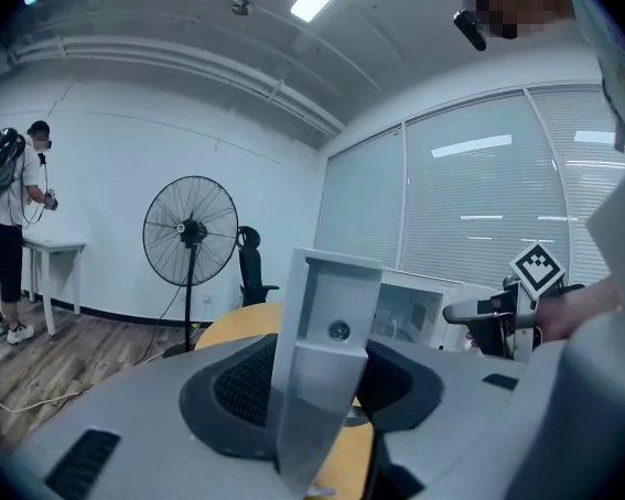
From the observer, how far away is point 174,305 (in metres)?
1.35

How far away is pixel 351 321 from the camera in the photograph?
0.07 metres

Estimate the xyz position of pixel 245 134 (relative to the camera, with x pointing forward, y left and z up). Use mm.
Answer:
(1690, 800, 1387)

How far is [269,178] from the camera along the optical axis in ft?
6.18

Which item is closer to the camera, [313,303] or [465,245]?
[313,303]

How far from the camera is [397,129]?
127.7cm

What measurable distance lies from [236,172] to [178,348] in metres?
1.86

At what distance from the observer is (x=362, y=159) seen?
158.8 cm

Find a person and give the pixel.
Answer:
[12,230]

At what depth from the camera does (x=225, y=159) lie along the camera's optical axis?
5.230ft

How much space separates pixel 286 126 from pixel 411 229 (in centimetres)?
211.0

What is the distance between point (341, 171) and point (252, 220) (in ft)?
3.81

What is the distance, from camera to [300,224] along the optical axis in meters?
2.06

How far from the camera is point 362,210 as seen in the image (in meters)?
1.49

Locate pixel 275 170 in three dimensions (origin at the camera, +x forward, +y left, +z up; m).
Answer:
(1.918, 0.459, 0.989)

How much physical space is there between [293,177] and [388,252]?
1.51m

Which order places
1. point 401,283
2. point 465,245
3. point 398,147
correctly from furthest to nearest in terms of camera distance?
point 398,147 → point 465,245 → point 401,283

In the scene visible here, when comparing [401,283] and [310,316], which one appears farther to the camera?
[401,283]
